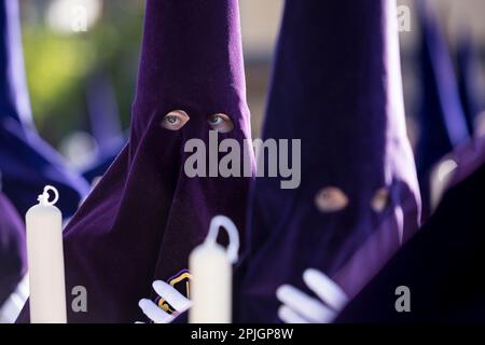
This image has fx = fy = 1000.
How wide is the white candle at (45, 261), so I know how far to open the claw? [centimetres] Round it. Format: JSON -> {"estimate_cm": 5}
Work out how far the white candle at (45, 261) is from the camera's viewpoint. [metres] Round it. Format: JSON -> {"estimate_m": 1.41}
